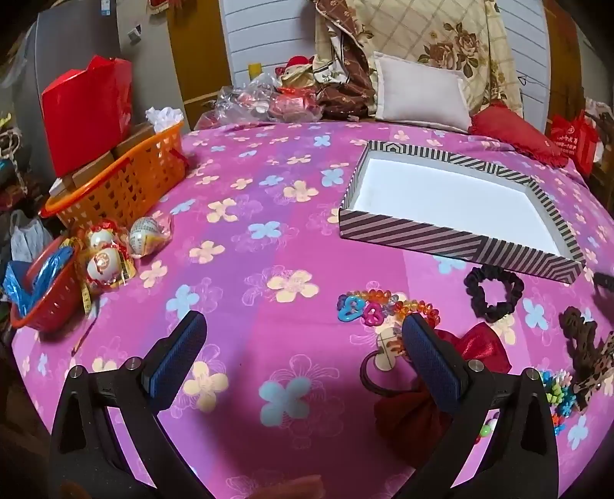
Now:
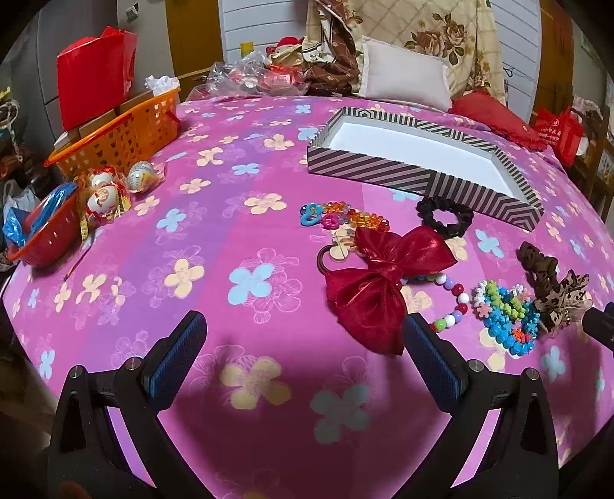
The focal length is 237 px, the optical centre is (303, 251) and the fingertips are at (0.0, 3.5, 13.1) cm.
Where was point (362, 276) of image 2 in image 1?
[416, 403]
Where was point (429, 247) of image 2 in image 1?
[486, 353]
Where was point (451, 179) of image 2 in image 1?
[502, 244]
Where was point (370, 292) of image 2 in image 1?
[423, 417]
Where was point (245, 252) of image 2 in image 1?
[275, 360]
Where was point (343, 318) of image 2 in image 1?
[391, 443]
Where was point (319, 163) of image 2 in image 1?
[354, 228]
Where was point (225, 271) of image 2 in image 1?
[252, 384]
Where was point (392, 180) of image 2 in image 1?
[437, 247]
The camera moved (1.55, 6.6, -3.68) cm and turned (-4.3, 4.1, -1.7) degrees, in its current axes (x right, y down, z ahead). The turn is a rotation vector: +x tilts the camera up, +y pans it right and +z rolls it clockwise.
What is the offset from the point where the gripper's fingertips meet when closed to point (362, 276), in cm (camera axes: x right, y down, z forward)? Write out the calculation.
Match in image 1: (416, 403)
Lens distortion: too large to triangulate
Estimated depth ≈ 15.3 cm
Right of the camera = (x - centre x) × depth / focal length = (362 - 303) × 15.3 / 237 = 3.8 cm
Down from the camera = (y - centre y) × depth / focal length = (276 - 251) × 15.3 / 237 = 1.6 cm
From the fingertips = (right, down, depth) - fingertips = (3.8, 1.6, 15.3) - (0.0, 3.5, 13.1) = (3.8, -1.9, 2.2) cm
If I closed now, would that point be between the fingertips? no
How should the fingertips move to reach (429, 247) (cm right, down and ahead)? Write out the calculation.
Match in image 1: (486, 353)
Lens distortion: too large to triangulate
Estimated depth ≈ 16.3 cm
Right of the camera ≈ 9.7 cm
Down from the camera ≈ -0.3 cm
From the fingertips = (right, down, depth) - fingertips = (9.7, -0.3, 16.3) - (0.0, 3.5, 13.1) = (9.7, -3.8, 3.2) cm
If I closed now, would that point be between the fingertips? no
